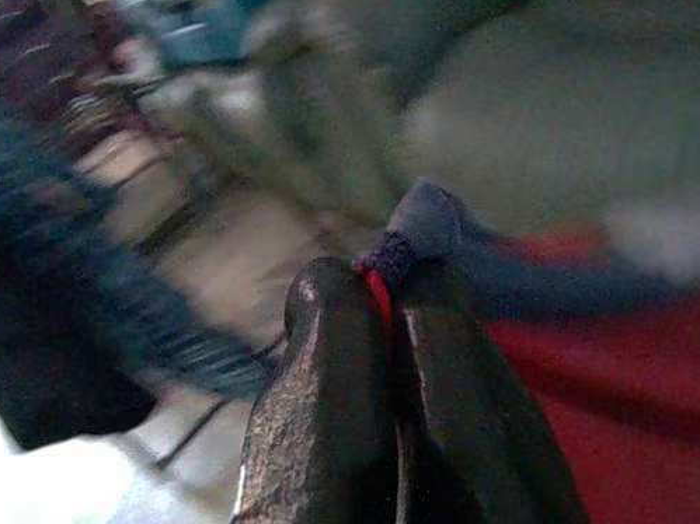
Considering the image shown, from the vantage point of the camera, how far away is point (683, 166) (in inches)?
19.06

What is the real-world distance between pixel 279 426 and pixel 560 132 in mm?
590

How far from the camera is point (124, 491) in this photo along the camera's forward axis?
0.988 meters

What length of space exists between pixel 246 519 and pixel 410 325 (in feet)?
0.098

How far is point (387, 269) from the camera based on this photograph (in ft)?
0.276

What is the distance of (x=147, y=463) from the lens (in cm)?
96.6

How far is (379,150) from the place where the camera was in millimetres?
914

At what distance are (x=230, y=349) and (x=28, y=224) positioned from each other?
0.616 ft

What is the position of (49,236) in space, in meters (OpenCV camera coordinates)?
(-0.225, -0.020, 0.419)

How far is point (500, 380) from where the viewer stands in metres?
0.065

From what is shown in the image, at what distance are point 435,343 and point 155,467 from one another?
1028mm

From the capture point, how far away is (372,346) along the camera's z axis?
69 millimetres

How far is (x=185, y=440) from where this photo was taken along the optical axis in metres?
0.975

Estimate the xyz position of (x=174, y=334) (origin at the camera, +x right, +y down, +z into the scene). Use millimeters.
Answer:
(-142, 58, 455)

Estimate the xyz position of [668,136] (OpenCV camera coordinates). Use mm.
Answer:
(282, -111, 497)

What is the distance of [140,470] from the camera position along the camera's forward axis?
3.297 ft
